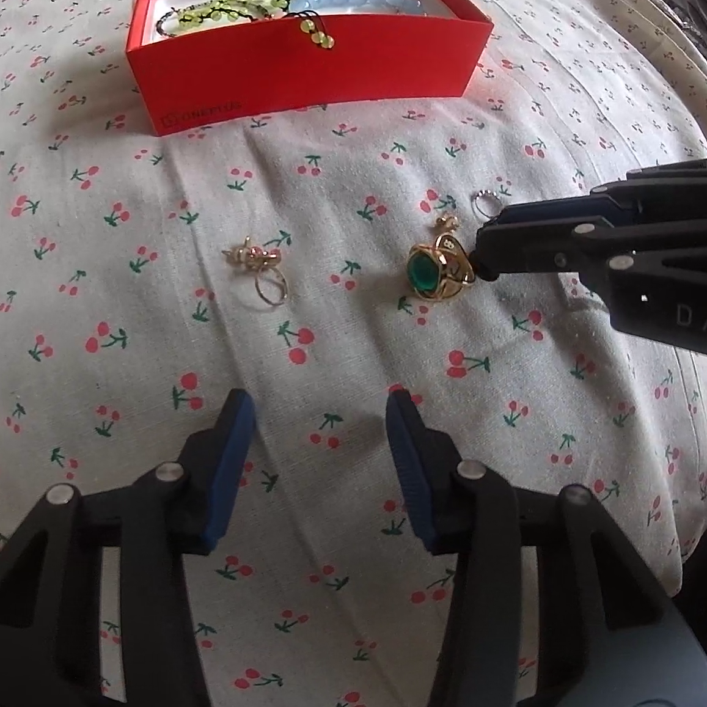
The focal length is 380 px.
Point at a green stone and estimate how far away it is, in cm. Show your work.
Location: (423, 271)
Opposite edges: (423, 252), (423, 293)
Span in the image = 293 − 252 = 41 px
Real span ≈ 1.6 cm
Depth = focal length × real span ÷ span in the image = 380 × 1.6 ÷ 41 = 14.8 cm
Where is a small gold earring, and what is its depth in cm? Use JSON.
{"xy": [249, 256], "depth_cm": 14.8}
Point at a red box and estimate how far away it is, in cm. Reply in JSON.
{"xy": [202, 77], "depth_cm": 14.4}
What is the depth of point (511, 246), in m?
0.123
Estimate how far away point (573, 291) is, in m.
0.140
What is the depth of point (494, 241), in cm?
13.0
